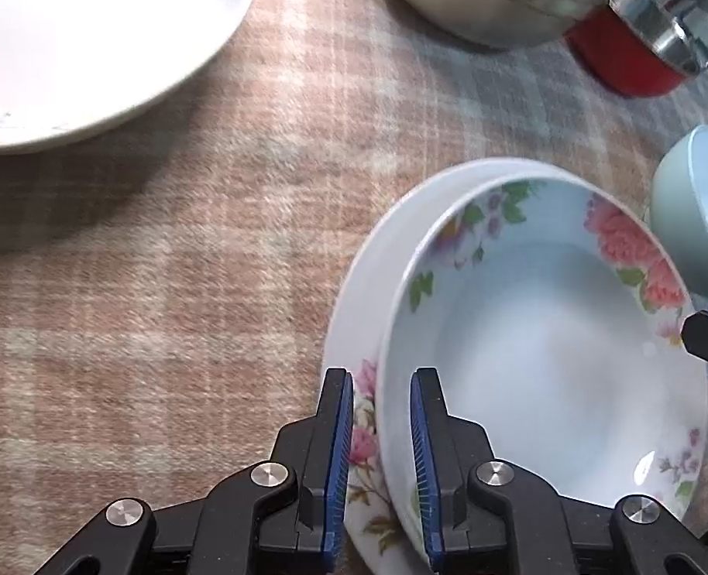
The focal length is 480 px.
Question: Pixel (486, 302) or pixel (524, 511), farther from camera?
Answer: Pixel (486, 302), I'd say.

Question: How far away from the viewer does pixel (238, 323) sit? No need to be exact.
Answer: Roughly 17 centimetres.

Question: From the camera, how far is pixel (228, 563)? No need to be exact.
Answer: The camera is 6 centimetres from pixel (228, 563).

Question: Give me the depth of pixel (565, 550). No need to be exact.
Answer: About 6 centimetres from the camera.

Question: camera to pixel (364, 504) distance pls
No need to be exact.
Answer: Its depth is about 14 centimetres.

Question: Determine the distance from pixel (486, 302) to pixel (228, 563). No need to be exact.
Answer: It comes to 14 centimetres.

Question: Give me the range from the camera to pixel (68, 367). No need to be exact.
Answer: The depth is 14 centimetres.

